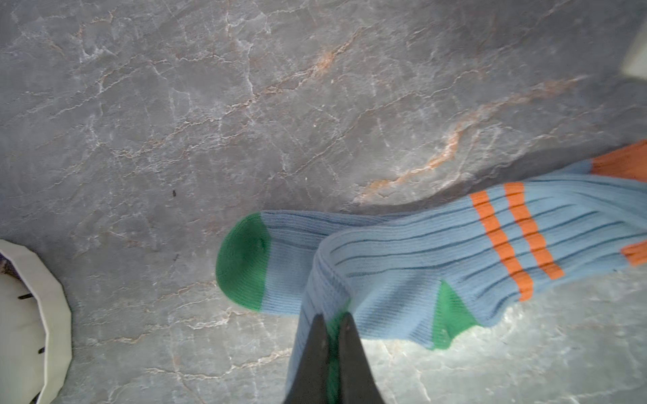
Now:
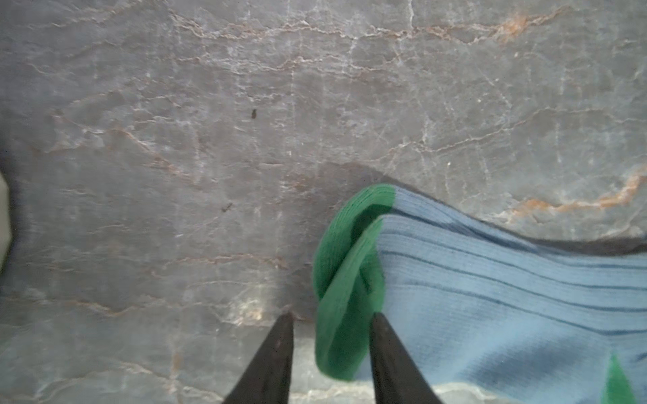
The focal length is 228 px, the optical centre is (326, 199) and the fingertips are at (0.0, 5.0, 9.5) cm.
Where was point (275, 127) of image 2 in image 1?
[188, 197]
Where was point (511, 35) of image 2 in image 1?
[324, 69]
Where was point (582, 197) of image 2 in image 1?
[413, 166]
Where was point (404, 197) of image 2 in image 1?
[268, 216]
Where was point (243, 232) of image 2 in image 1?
[189, 269]
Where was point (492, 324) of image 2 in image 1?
[362, 290]
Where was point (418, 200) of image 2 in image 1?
[280, 215]
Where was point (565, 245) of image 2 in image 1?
[411, 206]
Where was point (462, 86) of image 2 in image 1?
[300, 120]
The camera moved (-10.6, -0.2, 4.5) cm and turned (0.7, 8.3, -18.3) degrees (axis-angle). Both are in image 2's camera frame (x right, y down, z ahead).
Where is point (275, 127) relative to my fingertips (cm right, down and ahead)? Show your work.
In image 1: (188, 197)
Lens distortion: small
Corrected for the turn = (188, 197) rotated by (-0.7, -8.3, 18.3) degrees = (147, 146)
Parallax in x = 147 - 275 = -128 px
Pixels from centre = 147 - 326 = -179 px
Depth = (focal length · move right - pixels from centre · move ahead) / parallax = (228 · (-10.6) - (-179) · 4.5) / (-128) = (-2416.8 - (-805.5)) / (-128) = -1611.3 / (-128) = 12.6 cm
Right of the camera ≈ -2.8 cm
Down from the camera ≈ -3.7 cm
Offset = (right, down, depth) - fingertips = (-2.8, -3.7, 12.6) - (0.0, 5.0, 9.5) = (-2.8, -8.7, 3.1) cm
Would closing now pinch that exact spot? no
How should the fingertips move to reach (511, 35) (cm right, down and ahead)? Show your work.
In image 1: (324, 69)
Lens distortion: small
Corrected for the turn = (324, 69) rotated by (-0.7, -8.3, 18.3) degrees = (332, 73)
Parallax in x = 332 - 511 = -179 px
Pixels from centre = 332 - 326 = 6 px
Depth = (focal length · move right - pixels from centre · move ahead) / parallax = (228 · (-10.6) - 6 · 4.5) / (-179) = (-2416.8 - 27) / (-179) = -2443.8 / (-179) = 13.7 cm
Right of the camera ≈ 11.2 cm
Down from the camera ≈ -9.3 cm
Offset = (right, down, depth) - fingertips = (11.2, -9.3, 13.7) - (0.0, 5.0, 9.5) = (11.2, -14.3, 4.2) cm
Would closing now pinch that exact spot? no
